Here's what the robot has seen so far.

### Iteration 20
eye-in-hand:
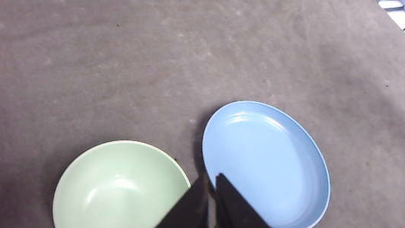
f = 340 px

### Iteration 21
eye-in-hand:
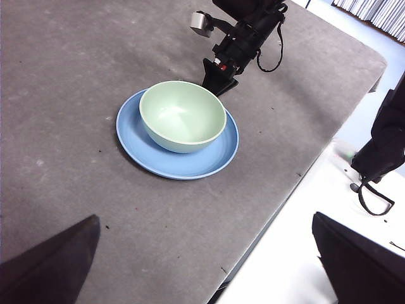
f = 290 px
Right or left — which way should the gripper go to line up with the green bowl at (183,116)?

left

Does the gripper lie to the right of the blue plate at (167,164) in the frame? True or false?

true

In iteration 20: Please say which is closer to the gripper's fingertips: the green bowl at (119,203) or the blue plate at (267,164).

the green bowl

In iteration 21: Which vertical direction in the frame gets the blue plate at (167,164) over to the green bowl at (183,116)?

up

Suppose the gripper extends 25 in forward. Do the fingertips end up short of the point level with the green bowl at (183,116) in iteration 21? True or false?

false

